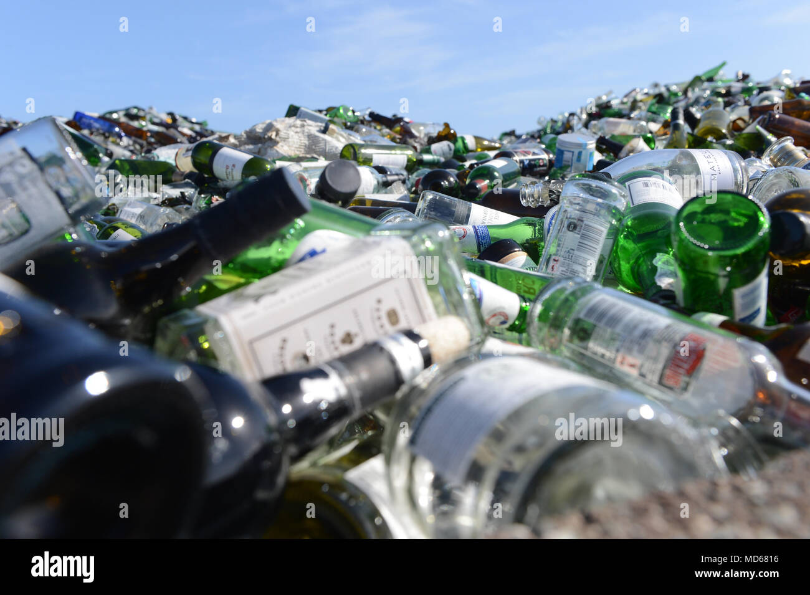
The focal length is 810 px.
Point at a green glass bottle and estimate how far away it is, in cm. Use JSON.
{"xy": [276, 251], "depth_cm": 42.8}
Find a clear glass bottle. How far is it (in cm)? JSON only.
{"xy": [529, 445], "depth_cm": 29.1}
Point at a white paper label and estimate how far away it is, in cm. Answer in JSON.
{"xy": [323, 308], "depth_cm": 35.6}
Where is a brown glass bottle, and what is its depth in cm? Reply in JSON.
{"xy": [510, 203], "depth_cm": 87.4}
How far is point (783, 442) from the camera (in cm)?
35.2
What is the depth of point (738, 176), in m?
0.669
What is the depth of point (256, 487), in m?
0.288
